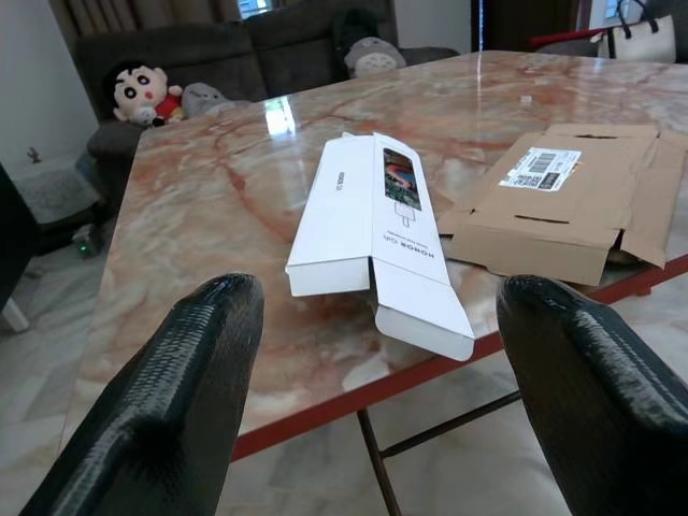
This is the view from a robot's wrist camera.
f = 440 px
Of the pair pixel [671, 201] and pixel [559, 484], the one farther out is pixel [671, 201].
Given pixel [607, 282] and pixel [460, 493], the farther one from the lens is pixel [460, 493].
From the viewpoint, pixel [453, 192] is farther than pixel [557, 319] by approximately 347 mm.
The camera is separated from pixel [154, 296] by 354 mm.
